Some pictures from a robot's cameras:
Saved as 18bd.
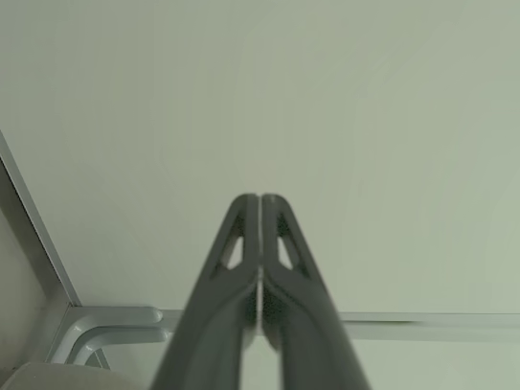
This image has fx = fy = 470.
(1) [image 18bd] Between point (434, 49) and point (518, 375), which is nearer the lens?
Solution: Point (434, 49)
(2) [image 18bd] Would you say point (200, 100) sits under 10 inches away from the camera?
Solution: Nope
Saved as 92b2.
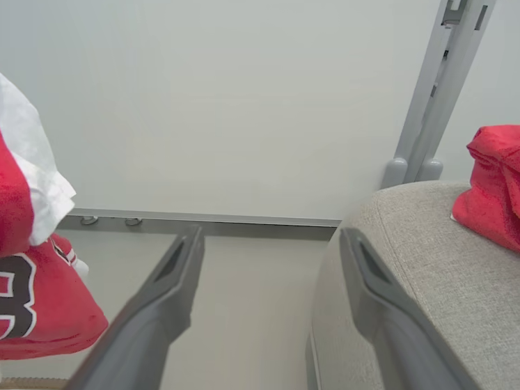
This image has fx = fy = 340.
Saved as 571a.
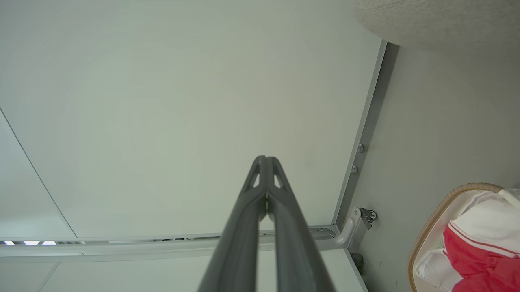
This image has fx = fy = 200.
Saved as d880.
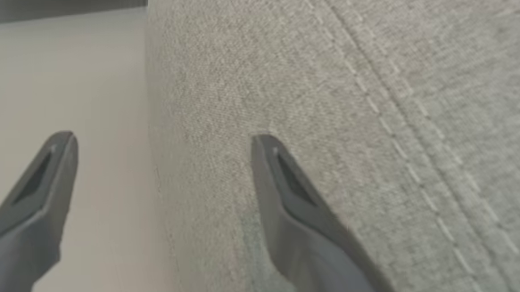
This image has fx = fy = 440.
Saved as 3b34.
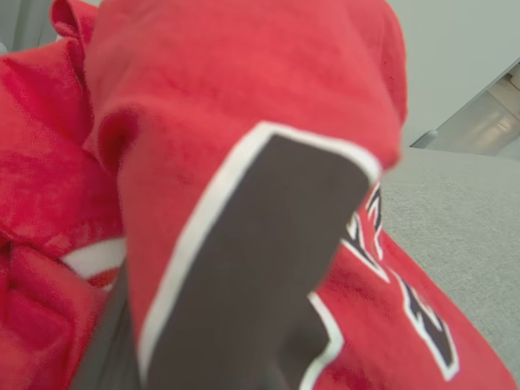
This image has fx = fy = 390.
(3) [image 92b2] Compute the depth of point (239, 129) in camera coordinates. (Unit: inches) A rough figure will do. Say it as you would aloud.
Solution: Twenty-five inches
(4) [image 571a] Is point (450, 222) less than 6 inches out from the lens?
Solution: Nope
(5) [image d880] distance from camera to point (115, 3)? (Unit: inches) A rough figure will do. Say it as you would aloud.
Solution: Twenty-three inches
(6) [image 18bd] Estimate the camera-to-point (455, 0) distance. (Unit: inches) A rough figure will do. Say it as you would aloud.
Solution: Twenty inches
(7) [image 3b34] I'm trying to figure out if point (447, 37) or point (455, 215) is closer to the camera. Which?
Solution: Point (455, 215)
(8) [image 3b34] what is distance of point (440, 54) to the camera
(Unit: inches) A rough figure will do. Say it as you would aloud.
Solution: Thirty-one inches
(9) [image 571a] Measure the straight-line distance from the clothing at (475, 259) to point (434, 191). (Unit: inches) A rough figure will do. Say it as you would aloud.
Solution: Nine inches
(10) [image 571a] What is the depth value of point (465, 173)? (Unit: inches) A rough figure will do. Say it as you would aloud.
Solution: Seventeen inches
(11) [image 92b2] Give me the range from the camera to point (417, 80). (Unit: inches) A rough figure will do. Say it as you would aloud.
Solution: Twenty-three inches
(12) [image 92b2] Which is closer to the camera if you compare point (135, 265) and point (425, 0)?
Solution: Point (425, 0)
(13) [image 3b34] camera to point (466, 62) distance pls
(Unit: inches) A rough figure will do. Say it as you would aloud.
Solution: Thirty-three inches
